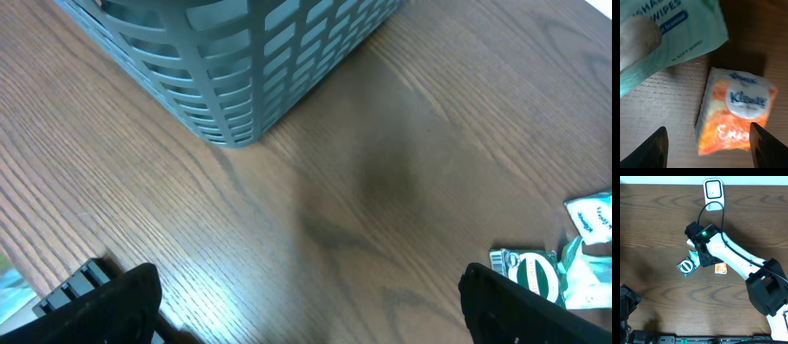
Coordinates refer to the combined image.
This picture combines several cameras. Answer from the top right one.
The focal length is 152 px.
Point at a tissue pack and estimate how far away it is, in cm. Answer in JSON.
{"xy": [736, 109], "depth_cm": 10.6}
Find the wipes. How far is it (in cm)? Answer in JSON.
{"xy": [637, 42], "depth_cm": 7.9}
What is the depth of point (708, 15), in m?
0.089
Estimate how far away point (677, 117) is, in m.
0.143
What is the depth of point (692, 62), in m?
0.126
